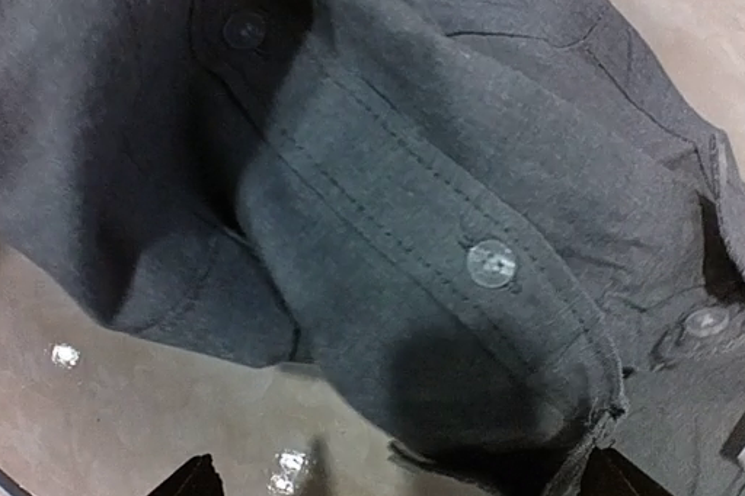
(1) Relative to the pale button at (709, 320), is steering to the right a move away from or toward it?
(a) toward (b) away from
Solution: (a) toward
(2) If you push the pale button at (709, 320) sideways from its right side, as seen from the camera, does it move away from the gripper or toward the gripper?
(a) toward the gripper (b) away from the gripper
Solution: (a) toward the gripper
